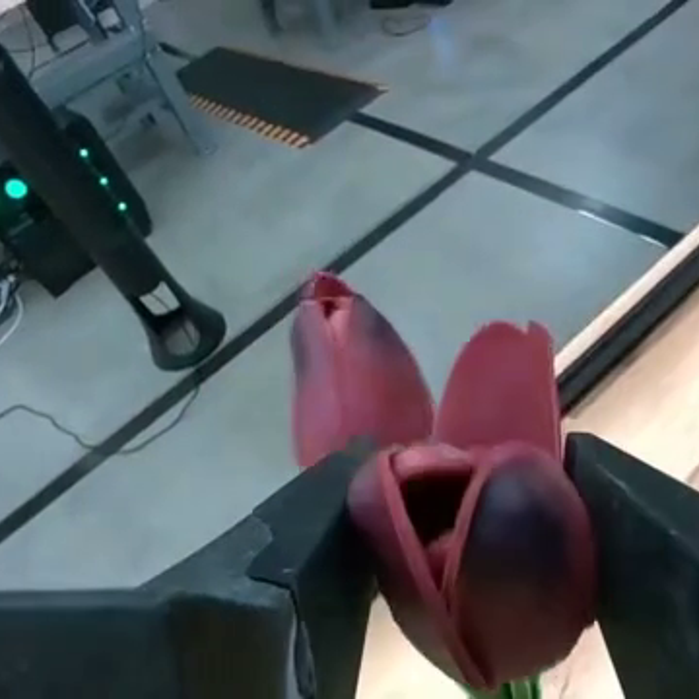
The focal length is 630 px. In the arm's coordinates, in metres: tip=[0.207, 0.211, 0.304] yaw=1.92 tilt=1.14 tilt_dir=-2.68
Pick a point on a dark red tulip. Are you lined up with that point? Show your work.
Dark red tulip: pixel (466, 525)
Spot straight below the gripper: below the picture
Error right in the picture ≈ 0.001 m
Error up in the picture ≈ -0.023 m (measured in the arm's xy plane; from this camera angle, the point appears above the landing spot)
Picture right, in the arm's axes = (cos(yaw), sin(yaw)) = (cos(1.92), sin(1.92)) = (-0.342, 0.940)
Picture up, in the arm's axes = (-sin(yaw), cos(yaw)) = (-0.940, -0.342)
Move = error right × picture right + error up × picture up = 0.001 × (-0.342, 0.940) + (-0.023) × (-0.940, -0.342) = (0.021, 0.009) m
New position = tip + move = (0.207, 0.211) + (0.021, 0.009) = (0.228, 0.220) m
Length of the move = √(0.021² + 0.009²) = 0.023 m
Lined up (within 0.02 m)? 0.023 ≥ 0.02, so no
